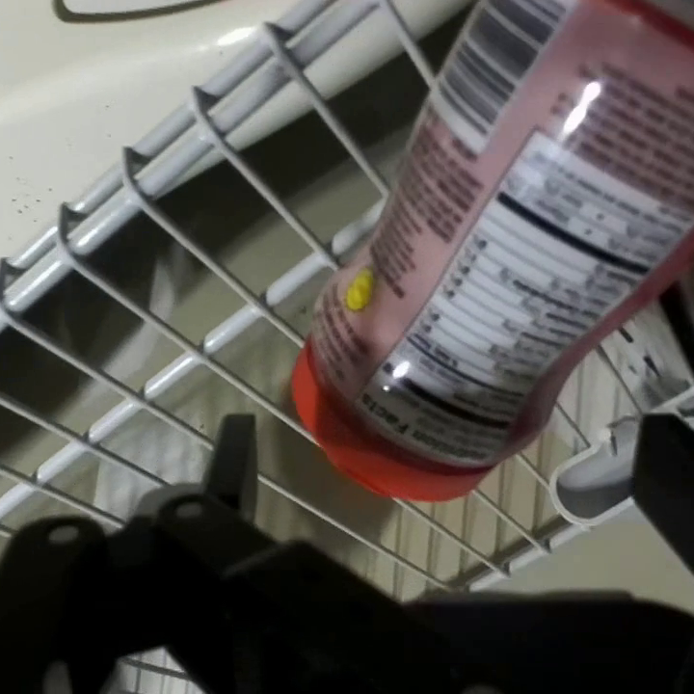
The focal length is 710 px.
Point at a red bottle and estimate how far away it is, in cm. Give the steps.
Position in the image: (524, 250)
Edge pixels: (417, 120), (629, 318)
Span in the image = √((629 − 417)² + (318 − 120)²) = 290 px
Physical span ≈ 6.3 cm
Distance = focal length × physical span / span in the image = 710 × 6.3 / 290 = 15.4 cm
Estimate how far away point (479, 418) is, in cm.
16.8
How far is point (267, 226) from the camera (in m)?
0.77
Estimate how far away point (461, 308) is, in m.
0.15
